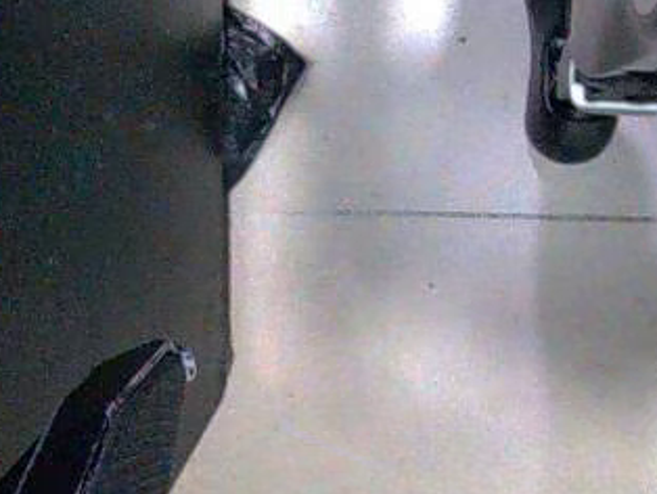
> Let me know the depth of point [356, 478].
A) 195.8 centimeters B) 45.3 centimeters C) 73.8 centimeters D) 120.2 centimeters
C) 73.8 centimeters
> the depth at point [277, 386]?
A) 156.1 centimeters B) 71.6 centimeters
B) 71.6 centimeters
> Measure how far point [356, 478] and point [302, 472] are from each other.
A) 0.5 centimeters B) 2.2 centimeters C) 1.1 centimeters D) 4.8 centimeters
D) 4.8 centimeters
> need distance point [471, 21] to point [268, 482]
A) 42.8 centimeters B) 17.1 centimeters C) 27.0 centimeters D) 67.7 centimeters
A) 42.8 centimeters
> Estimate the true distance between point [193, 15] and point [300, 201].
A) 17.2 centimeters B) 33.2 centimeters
A) 17.2 centimeters
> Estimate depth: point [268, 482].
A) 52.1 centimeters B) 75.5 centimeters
B) 75.5 centimeters
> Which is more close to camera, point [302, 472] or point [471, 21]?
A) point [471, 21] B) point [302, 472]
A) point [471, 21]
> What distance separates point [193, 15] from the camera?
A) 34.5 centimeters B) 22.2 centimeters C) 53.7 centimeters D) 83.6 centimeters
C) 53.7 centimeters
